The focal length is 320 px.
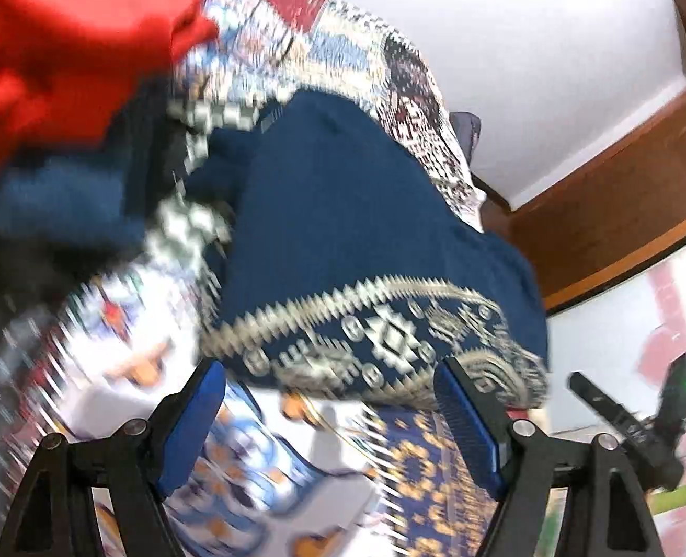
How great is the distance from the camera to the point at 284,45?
0.386 m

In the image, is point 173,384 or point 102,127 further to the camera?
point 173,384

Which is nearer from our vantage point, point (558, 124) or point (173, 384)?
point (173, 384)

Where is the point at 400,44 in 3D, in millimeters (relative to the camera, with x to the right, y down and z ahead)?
(129, -499, 545)

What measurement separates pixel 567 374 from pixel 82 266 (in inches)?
53.70

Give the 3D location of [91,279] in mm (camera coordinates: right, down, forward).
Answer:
(-141, 0, 140)

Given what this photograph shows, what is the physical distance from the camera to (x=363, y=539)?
128 mm

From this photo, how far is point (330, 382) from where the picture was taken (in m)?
0.172

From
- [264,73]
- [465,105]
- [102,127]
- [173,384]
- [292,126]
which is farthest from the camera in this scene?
[465,105]

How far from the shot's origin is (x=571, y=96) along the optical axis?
3.964ft

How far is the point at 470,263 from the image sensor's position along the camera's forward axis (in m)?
0.307

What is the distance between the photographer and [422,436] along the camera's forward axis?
0.200 m

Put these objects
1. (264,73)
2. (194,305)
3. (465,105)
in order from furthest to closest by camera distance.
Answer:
(465,105) → (264,73) → (194,305)

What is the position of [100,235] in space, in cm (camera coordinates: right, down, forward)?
(-11.5, -2.1, 11.9)

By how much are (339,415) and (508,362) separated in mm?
184

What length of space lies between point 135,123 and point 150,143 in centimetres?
3.3

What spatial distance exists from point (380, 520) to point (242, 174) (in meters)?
0.230

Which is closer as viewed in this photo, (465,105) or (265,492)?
(265,492)

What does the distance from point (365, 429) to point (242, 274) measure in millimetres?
117

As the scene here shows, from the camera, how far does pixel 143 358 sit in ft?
0.455

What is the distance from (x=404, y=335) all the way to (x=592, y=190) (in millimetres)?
2043

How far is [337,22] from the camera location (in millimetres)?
468

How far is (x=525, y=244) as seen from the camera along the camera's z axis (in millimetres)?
1866
